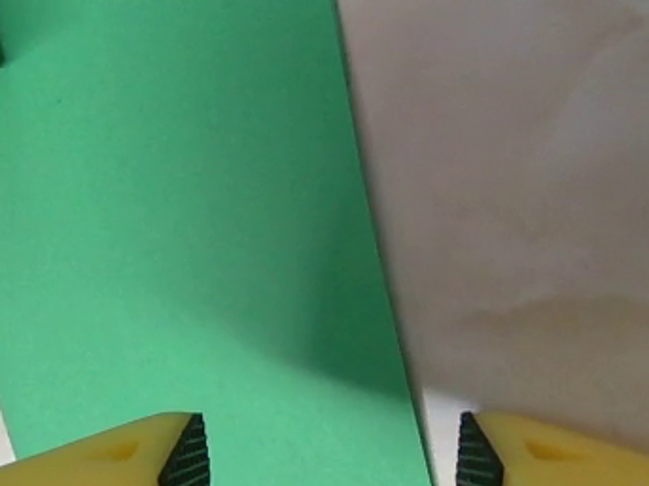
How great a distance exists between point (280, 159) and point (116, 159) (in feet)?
0.103

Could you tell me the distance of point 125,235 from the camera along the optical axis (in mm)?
119

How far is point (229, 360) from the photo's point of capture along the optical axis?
11.6cm

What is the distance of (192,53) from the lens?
99mm

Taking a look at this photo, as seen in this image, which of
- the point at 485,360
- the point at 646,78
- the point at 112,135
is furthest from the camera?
the point at 112,135

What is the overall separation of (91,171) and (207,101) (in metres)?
0.029

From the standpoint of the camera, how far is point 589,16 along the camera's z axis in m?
0.071

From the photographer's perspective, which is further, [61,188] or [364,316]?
[61,188]

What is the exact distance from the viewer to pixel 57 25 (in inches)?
4.36

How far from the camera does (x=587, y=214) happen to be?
0.079 m

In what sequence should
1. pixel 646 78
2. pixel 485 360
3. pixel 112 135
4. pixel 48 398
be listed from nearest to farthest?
pixel 646 78 < pixel 485 360 < pixel 112 135 < pixel 48 398

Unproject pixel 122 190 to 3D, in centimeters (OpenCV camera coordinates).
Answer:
(-3.2, -0.8, 11.6)

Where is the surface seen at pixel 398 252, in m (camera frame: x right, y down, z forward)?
(0.009, 0.001, 0.093)

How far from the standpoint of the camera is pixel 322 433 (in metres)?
0.111

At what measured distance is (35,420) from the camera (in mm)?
154

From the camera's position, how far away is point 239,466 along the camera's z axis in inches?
4.88

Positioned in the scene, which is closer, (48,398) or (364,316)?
(364,316)

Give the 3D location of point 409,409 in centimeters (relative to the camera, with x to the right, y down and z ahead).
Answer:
(1.1, 2.2, 10.1)

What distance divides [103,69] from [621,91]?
0.073m

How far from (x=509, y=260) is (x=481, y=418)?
0.019 m

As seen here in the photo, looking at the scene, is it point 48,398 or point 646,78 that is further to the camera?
point 48,398
